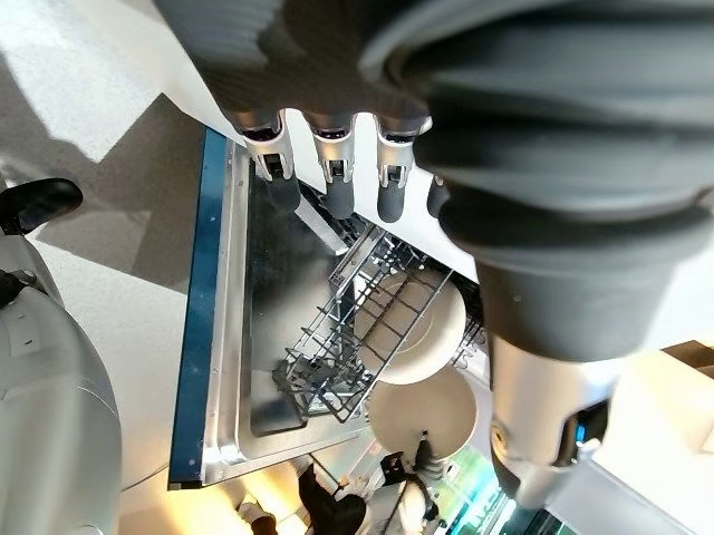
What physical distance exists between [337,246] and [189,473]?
60.8 cm

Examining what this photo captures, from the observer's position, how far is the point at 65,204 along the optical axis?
0.581 m

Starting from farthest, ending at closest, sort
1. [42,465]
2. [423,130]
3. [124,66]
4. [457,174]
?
1. [124,66]
2. [42,465]
3. [423,130]
4. [457,174]

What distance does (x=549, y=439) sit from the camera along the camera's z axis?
0.311ft

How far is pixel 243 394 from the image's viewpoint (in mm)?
438

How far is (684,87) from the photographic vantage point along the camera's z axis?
43 millimetres

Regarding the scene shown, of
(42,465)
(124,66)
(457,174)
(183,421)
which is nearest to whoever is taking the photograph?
(457,174)

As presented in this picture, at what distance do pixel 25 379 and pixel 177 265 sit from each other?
611mm

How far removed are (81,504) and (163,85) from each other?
0.506 meters

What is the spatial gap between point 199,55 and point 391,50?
44 millimetres

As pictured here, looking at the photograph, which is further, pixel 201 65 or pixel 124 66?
pixel 124 66

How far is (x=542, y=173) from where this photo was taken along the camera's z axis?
0.053 metres

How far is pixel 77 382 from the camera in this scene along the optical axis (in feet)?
0.849

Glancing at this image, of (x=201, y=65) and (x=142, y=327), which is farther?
(x=142, y=327)

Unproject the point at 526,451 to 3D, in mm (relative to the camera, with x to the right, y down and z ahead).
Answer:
(48, 49, 104)

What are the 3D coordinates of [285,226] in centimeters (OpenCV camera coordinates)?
(-14.7, -11.5, 64.6)

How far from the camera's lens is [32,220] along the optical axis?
0.548m

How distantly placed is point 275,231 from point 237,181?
11.5 cm

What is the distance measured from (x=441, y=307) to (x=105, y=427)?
369 millimetres

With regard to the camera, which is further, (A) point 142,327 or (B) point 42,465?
(A) point 142,327

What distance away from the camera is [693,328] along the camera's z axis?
0.089 m

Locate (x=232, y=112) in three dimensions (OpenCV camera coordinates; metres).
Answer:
(-0.038, -0.051, 0.101)

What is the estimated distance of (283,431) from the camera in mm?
519
